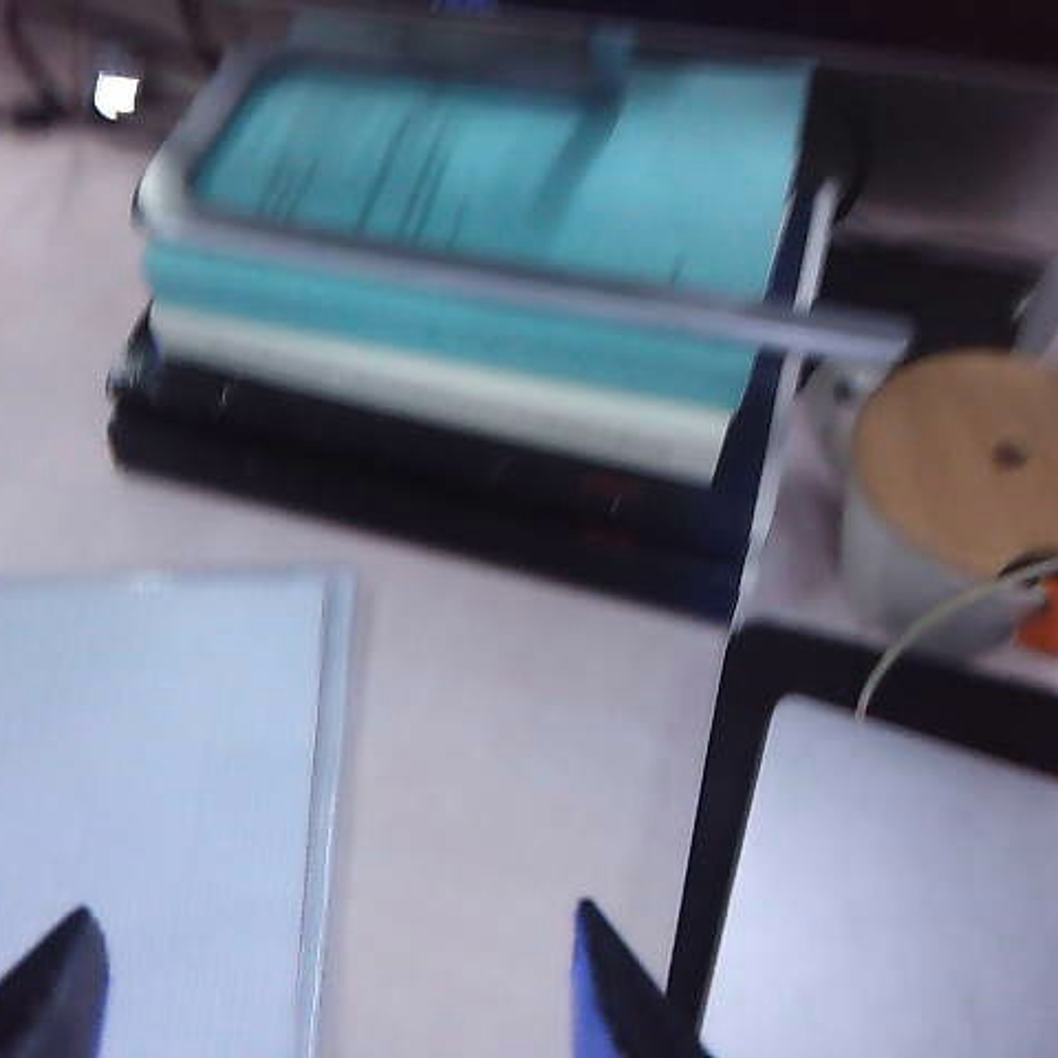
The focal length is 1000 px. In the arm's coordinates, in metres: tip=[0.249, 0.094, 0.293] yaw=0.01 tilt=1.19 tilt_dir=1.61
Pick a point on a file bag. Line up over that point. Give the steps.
File bag: at (12, 772)
Where the gripper would land: below the picture
Gap right in the picture ≈ -0.183 m
Gap up in the picture ≈ 0.129 m
Picture right, in the arm's axes = (cos(yaw), sin(yaw)) = (cos(0.01), sin(0.01)) = (1.000, 0.010)
Picture up, in the arm's axes = (-sin(yaw), cos(yaw)) = (-0.010, 1.000)
Move = gap right × picture right + gap up × picture up = -0.183 × (1.000, 0.010) + 0.129 × (-0.010, 1.000) = (-0.184, 0.127) m
Target = tip + move = (0.249, 0.094) + (-0.184, 0.127) = (0.065, 0.221) m
Distance to move = √((-0.184)² + 0.127²) = 0.224 m
Lined up before moving (within 0.02 m)? 0.224 ≥ 0.02, so no
